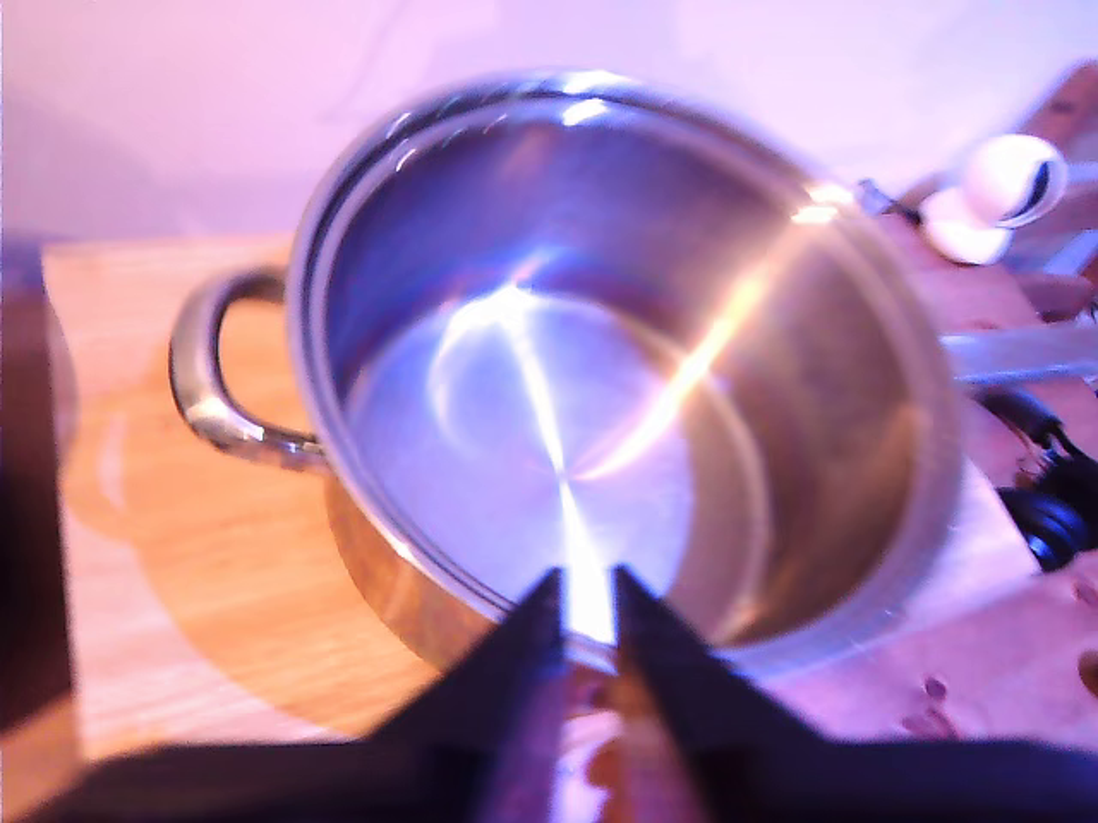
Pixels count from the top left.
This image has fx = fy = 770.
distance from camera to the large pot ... 39.0 centimeters.
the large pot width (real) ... 21.1 centimeters.
